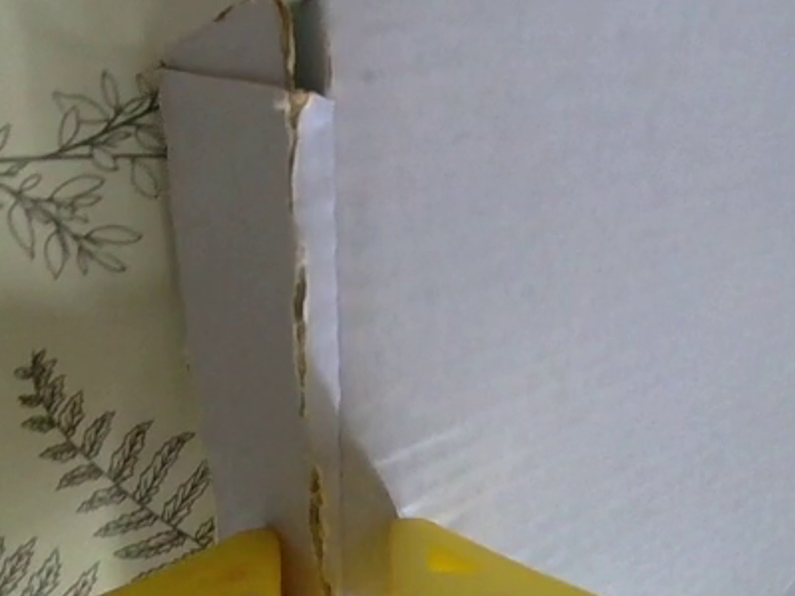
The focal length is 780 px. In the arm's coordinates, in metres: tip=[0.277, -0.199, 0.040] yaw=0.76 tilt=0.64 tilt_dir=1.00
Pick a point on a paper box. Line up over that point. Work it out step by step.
Paper box: at (570, 260)
Going straight down, the gripper lands at: (338, 566)
Gap right in the image ≈ 0.033 m
Gap up in the image ≈ 0.033 m
Image right, in the arm's axes = (cos(yaw), sin(yaw)) = (cos(0.76), sin(0.76)) = (0.725, 0.689)
Image up, in the arm's axes = (-sin(yaw), cos(yaw)) = (-0.689, 0.725)
Move = gap right · image right + gap up · image up = 0.033 · (0.725, 0.689) + 0.033 · (-0.689, 0.725) = (0.001, 0.047) m
Goal = tip + move = (0.277, -0.199) + (0.001, 0.047) = (0.278, -0.152) m
Length of the move = √(0.001² + 0.047²) = 0.047 m
Already lined up (within 0.02 m)? 0.047 ≥ 0.02, so no
